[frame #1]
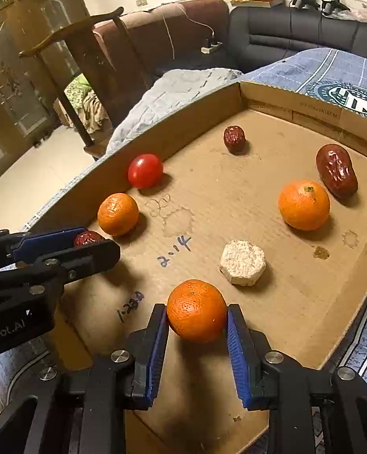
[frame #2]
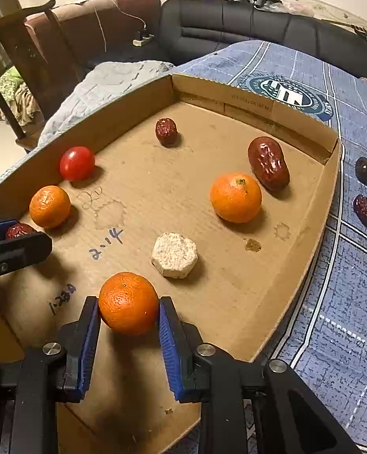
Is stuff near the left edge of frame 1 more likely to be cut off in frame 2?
yes

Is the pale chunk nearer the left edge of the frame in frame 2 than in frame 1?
yes

